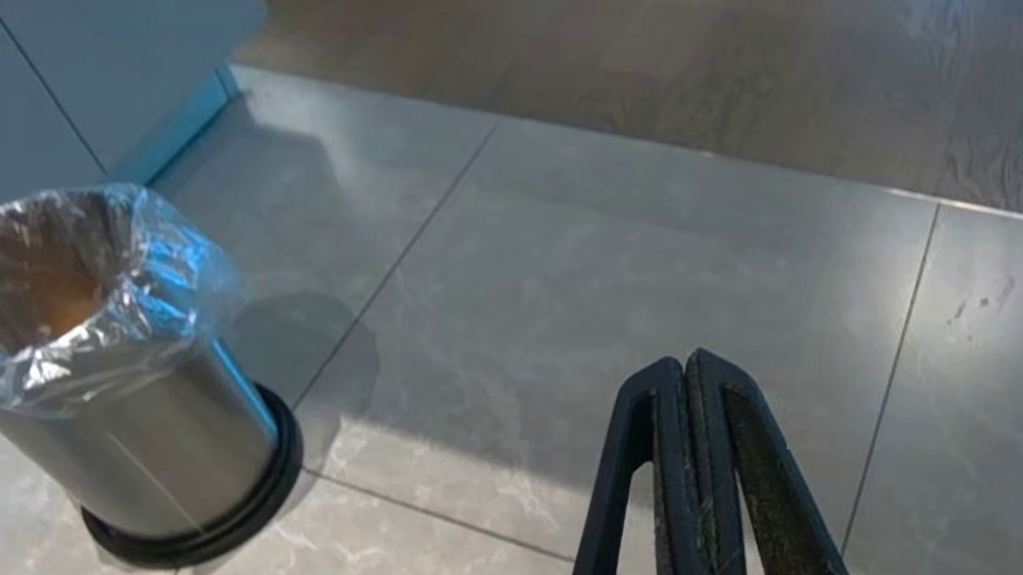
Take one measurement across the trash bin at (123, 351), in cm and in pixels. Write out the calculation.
True span ≈ 22.9 cm
Opposite edges: (39, 465), (207, 241)
Apparent span = sqrt((207 - 39)^2 + (465 - 241)^2) = 280 px
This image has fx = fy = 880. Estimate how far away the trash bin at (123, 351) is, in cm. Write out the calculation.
Distance from the camera = focal length * true span / apparent span = 880 * 22.9 / 280 = 72.0 cm
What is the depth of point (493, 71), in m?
1.268
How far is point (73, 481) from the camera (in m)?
0.750
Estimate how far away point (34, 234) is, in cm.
73.5
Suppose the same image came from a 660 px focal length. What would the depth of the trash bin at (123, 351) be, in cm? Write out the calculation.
Distance from the camera = focal length * true span / apparent span = 660 * 22.9 / 280 = 54.0 cm
